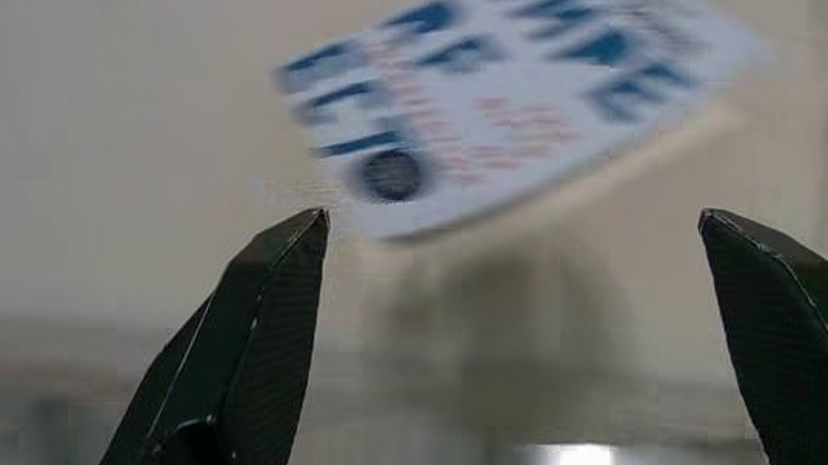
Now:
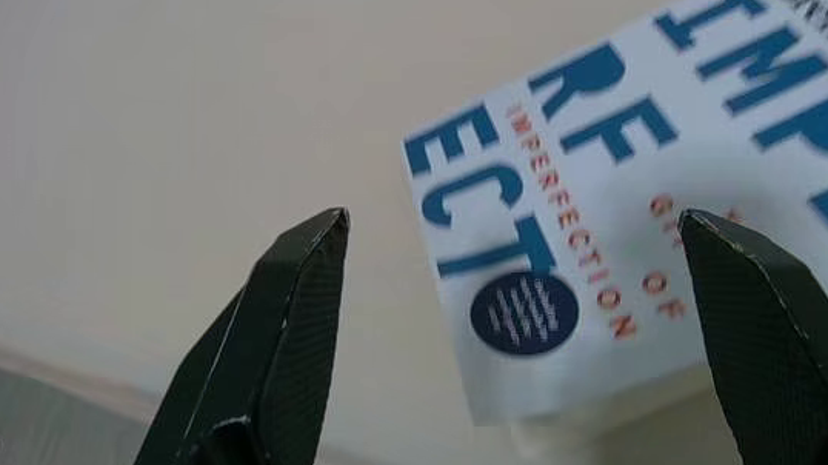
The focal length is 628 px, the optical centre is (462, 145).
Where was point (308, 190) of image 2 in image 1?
[185, 113]
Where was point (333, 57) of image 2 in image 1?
[200, 3]
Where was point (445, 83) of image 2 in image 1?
[310, 26]
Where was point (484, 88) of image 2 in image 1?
[345, 29]
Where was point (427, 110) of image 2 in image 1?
[295, 46]
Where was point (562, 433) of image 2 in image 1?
[422, 267]
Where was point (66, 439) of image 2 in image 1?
out of view
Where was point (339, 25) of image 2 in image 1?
out of view
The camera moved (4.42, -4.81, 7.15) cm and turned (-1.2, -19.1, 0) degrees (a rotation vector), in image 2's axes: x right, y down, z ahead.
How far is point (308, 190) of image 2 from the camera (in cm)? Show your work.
In image 1: (185, 113)
Lens distortion: small
With the camera's turn undone = (185, 113) rotated by (1.2, 19.1, 0) degrees = (410, 103)
Parallax in x = 410 - 308 = 102 px
Pixels from centre = 410 - 462 = -52 px
Depth = (focal length · move right - pixels from centre · move ahead) / parallax = (628 · 4.42 - (-52) · 7.15) / 102 = (2775.76 - (-371.8)) / 102 = 3147.56 / 102 = 30.9 cm
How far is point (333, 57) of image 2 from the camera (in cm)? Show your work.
In image 1: (200, 3)
Lens distortion: small
With the camera's turn undone = (200, 3) rotated by (1.2, 19.1, 0) degrees = (422, 0)
Parallax in x = 422 - 333 = 89 px
Pixels from centre = 422 - 462 = -40 px
Depth = (focal length · move right - pixels from centre · move ahead) / parallax = (628 · 4.42 - (-40) · 7.15) / 89 = (2775.76 - (-286)) / 89 = 3061.76 / 89 = 34.4 cm
